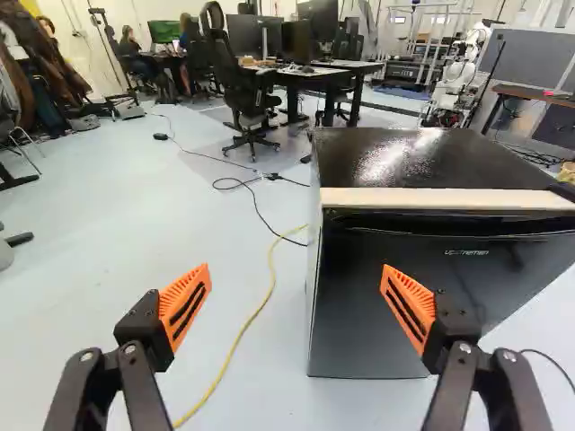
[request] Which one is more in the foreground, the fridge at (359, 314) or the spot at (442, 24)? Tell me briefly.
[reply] the fridge at (359, 314)
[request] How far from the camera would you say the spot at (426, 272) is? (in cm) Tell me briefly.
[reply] Approximately 37.6 centimetres.
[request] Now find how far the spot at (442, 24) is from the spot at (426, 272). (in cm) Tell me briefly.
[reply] That's roughly 700.2 centimetres.
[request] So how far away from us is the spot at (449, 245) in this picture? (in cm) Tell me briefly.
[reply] Looks like 33.1 centimetres.
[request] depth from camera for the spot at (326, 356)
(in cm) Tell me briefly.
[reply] I'd say 65.5 centimetres.
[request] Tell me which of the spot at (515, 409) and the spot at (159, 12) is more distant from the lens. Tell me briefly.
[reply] That would be the spot at (159, 12).
